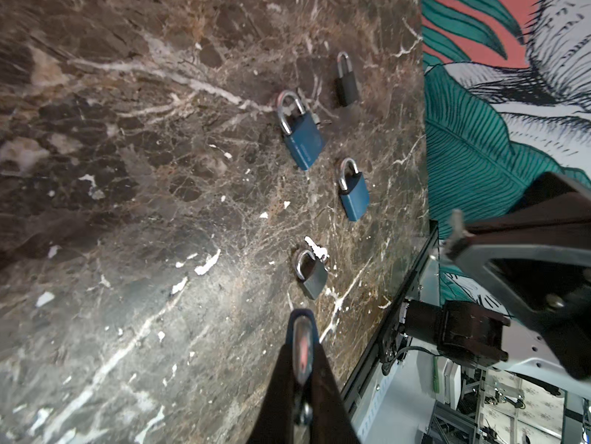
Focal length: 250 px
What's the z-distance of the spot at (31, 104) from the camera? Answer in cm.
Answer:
10.6 cm.
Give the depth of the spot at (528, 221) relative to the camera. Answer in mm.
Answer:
126 mm.
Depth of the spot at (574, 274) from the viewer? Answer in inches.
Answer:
5.1 in.
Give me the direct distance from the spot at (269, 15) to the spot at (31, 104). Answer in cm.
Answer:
16.8 cm.
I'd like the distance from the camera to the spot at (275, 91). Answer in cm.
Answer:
20.7 cm.
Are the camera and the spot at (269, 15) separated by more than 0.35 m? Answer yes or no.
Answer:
No.
